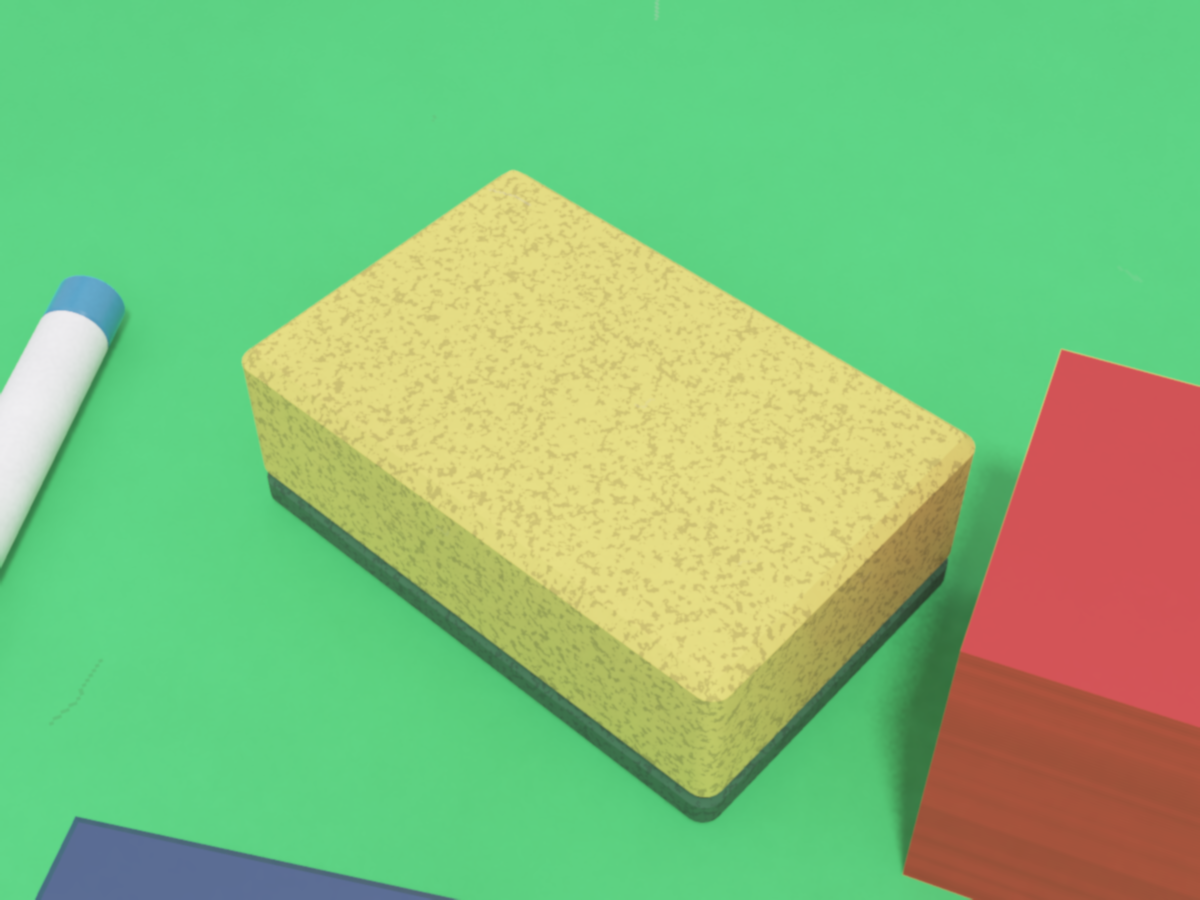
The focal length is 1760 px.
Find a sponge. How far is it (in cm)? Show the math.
Location: (610, 482)
Opposite edges: (364, 270), (869, 658)
Apparent size = √((869 − 364)² + (658 − 270)²) = 637 px
Actual size ≈ 9.8 cm
Distance from the camera = focal length × actual size ÷ apparent size = 1760 × 9.8 ÷ 637 = 27.1 cm
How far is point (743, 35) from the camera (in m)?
0.375
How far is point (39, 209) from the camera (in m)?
0.338
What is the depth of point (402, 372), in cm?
26.2
